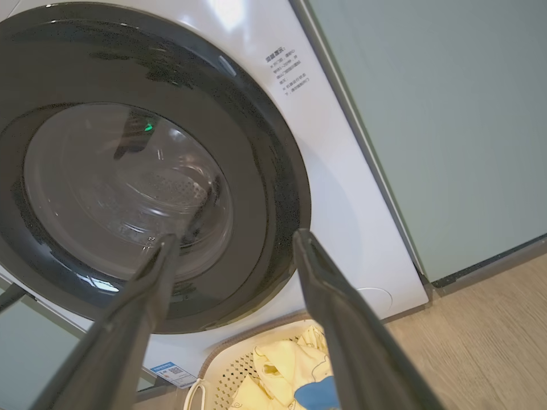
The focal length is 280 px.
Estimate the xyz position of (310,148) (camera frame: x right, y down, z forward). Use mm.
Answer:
(43, -68, 345)

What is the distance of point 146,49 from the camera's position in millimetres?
254

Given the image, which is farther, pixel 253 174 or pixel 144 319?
pixel 253 174

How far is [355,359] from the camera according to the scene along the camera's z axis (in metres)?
0.066

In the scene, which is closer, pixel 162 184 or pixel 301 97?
pixel 301 97

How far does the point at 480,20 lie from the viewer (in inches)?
11.62

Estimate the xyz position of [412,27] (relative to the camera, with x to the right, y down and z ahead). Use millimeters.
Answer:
(138, -177, 290)

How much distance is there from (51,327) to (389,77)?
2.309 feet

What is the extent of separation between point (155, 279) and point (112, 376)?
2.8 centimetres

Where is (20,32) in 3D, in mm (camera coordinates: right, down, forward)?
(-254, -175, 240)

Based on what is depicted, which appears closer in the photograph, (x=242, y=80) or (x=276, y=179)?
(x=242, y=80)

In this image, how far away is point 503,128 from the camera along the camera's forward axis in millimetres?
364

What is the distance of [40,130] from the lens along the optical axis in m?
0.311

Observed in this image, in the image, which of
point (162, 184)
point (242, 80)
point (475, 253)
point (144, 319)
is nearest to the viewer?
point (144, 319)

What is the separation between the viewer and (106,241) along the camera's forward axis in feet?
1.360

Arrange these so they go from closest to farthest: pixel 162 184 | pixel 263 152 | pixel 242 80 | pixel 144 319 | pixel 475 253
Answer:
pixel 144 319 < pixel 242 80 < pixel 263 152 < pixel 162 184 < pixel 475 253

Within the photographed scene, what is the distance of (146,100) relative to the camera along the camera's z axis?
0.950 feet

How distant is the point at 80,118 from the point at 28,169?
111mm

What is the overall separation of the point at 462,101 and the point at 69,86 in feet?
1.457

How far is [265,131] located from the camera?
0.287 metres

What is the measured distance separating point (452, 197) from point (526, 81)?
0.156 m

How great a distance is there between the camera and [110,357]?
0.057m

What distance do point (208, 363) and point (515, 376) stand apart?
49.2 centimetres
